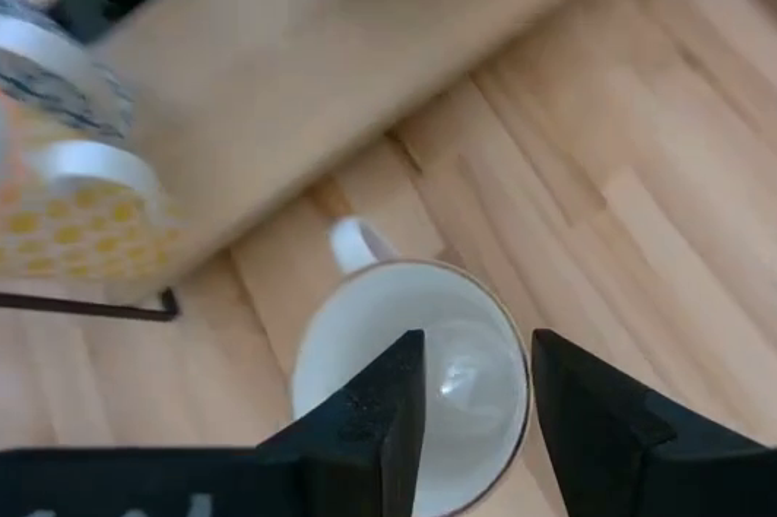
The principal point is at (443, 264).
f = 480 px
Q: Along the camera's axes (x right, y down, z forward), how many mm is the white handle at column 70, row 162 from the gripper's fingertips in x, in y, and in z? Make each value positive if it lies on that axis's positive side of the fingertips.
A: (-171, -63, 96)
